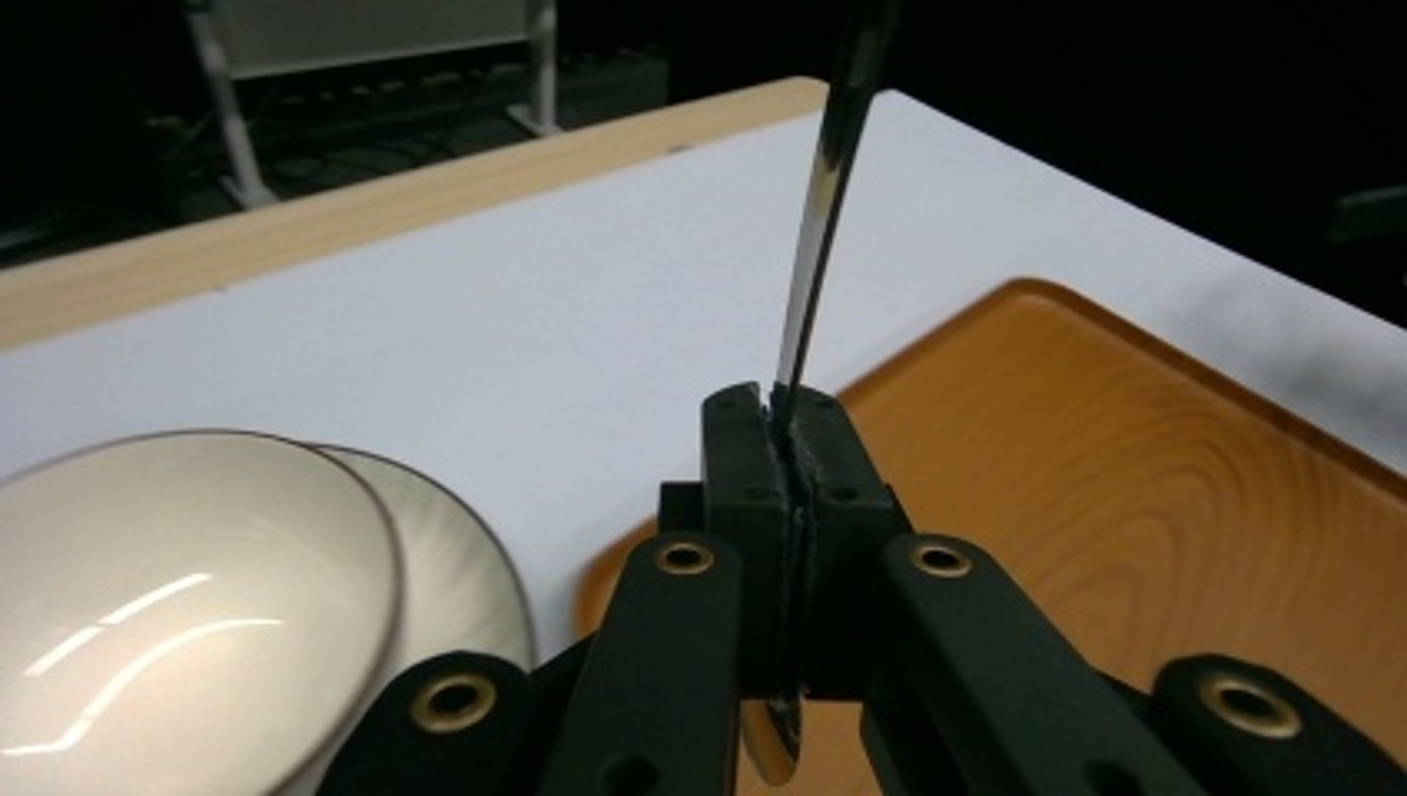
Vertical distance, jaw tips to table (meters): 0.16
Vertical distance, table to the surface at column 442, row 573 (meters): 0.02
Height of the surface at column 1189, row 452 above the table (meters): 0.00
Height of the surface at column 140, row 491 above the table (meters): 0.07
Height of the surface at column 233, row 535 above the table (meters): 0.05
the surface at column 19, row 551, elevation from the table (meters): 0.06
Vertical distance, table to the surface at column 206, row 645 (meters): 0.02
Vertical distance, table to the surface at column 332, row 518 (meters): 0.07
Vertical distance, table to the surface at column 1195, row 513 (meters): 0.00
